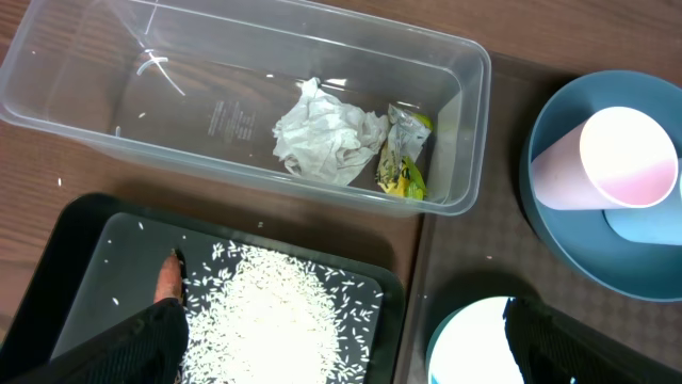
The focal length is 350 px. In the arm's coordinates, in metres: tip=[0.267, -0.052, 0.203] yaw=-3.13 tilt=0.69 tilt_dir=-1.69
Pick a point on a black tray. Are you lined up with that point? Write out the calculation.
Black tray: at (79, 249)
Where the gripper would land if lowered straight down: (316, 286)
Error right in the picture ≈ -0.194 m
Error up in the picture ≈ 0.028 m
Picture right, in the arm's axes = (cos(yaw), sin(yaw)) = (cos(-3.13), sin(-3.13)) = (-1.000, -0.012)
Picture up, in the arm's axes = (-sin(yaw), cos(yaw)) = (0.012, -1.000)
Move = error right × picture right + error up × picture up = -0.194 × (-1.000, -0.012) + 0.028 × (0.012, -1.000) = (0.194, -0.026) m
Goal = tip + move = (0.267, -0.052) + (0.194, -0.026) = (0.461, -0.078) m
Distance to move = √(0.194² + (-0.026)²) = 0.196 m
Lined up (within 0.02 m)? 0.196 ≥ 0.02, so no
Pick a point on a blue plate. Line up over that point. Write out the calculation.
Blue plate: at (635, 268)
Where the gripper would land if lowered straight down: (316, 286)
Error right in the picture ≈ 0.288 m
Error up in the picture ≈ 0.016 m
Picture right, in the arm's axes = (cos(yaw), sin(yaw)) = (cos(-3.13), sin(-3.13)) = (-1.000, -0.012)
Picture up, in the arm's axes = (-sin(yaw), cos(yaw)) = (0.012, -1.000)
Move = error right × picture right + error up × picture up = 0.288 × (-1.000, -0.012) + 0.016 × (0.012, -1.000) = (-0.288, -0.019) m
Goal = tip + move = (0.267, -0.052) + (-0.288, -0.019) = (-0.021, -0.071) m
Distance to move = √((-0.288)² + (-0.019)²) = 0.289 m
Lined up already (within 0.02 m)? 0.289 ≥ 0.02, so no
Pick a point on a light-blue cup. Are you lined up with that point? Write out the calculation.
Light-blue cup: at (650, 224)
Where the gripper would land if lowered straight down: (316, 286)
Error right in the picture ≈ 0.270 m
Error up in the picture ≈ 0.051 m
Picture right, in the arm's axes = (cos(yaw), sin(yaw)) = (cos(-3.13), sin(-3.13)) = (-1.000, -0.012)
Picture up, in the arm's axes = (-sin(yaw), cos(yaw)) = (0.012, -1.000)
Move = error right × picture right + error up × picture up = 0.270 × (-1.000, -0.012) + 0.051 × (0.012, -1.000) = (-0.269, -0.054) m
Goal = tip + move = (0.267, -0.052) + (-0.269, -0.054) = (-0.002, -0.106) m
Distance to move = √((-0.269)² + (-0.054)²) = 0.274 m
Lined up (within 0.02 m)? 0.274 ≥ 0.02, so no
